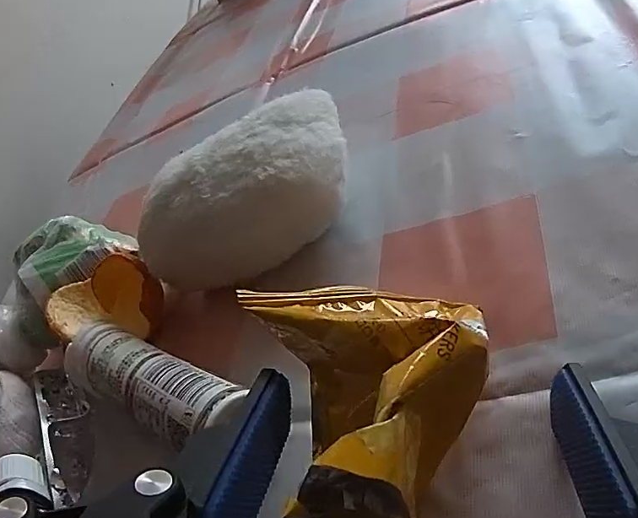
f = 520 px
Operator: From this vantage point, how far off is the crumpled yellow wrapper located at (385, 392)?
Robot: 9.1 cm
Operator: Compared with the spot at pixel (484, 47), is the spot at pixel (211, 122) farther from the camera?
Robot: yes
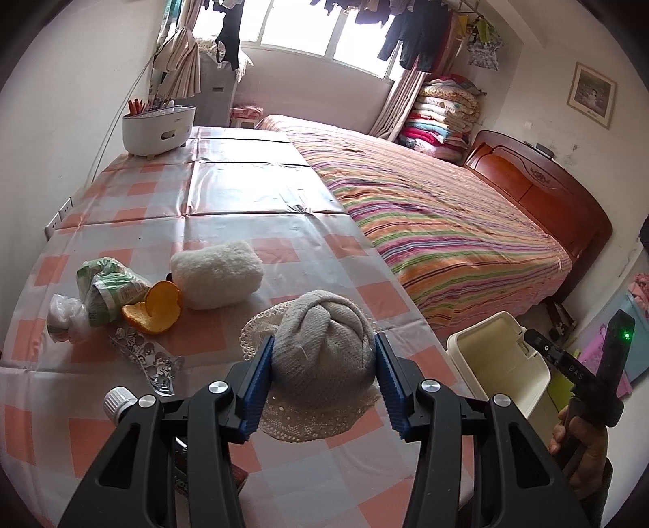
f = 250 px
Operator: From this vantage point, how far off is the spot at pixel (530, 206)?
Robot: 154.5 cm
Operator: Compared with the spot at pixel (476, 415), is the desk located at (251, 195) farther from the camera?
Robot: yes
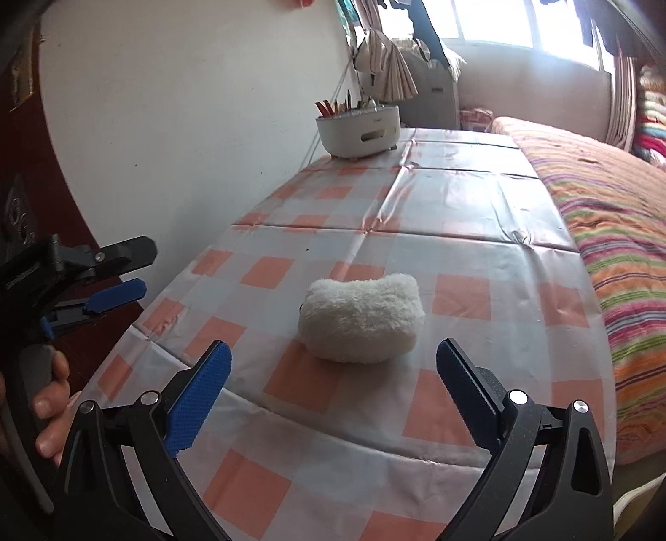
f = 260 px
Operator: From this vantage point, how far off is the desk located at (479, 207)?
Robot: 32.4 cm
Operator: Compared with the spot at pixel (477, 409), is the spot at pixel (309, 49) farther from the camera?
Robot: yes
